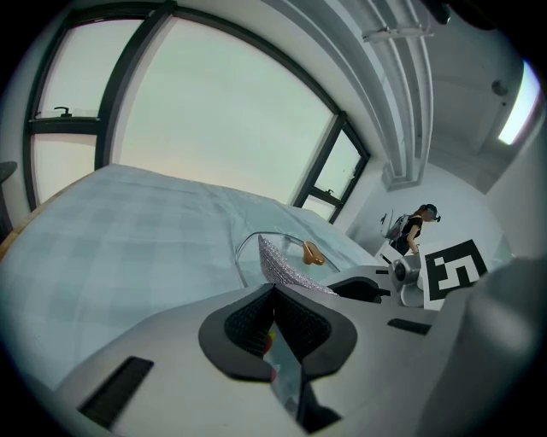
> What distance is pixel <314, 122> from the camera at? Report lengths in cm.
~99.0 centimeters
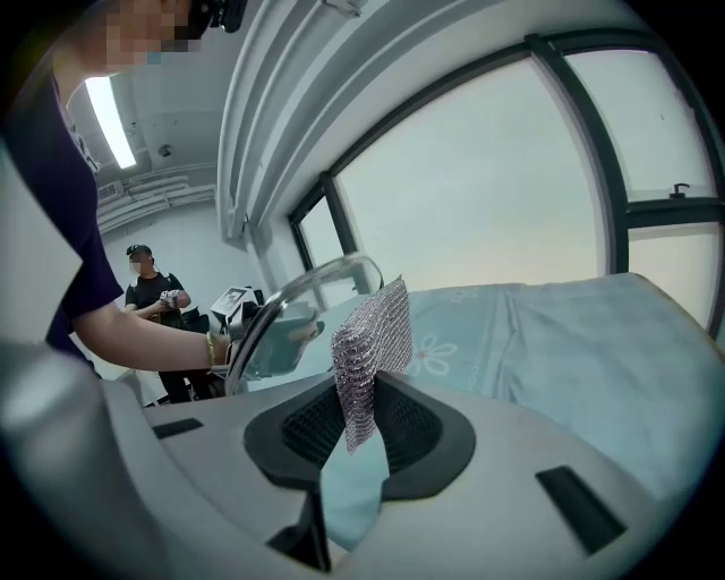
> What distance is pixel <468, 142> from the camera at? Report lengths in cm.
~61.6 centimeters
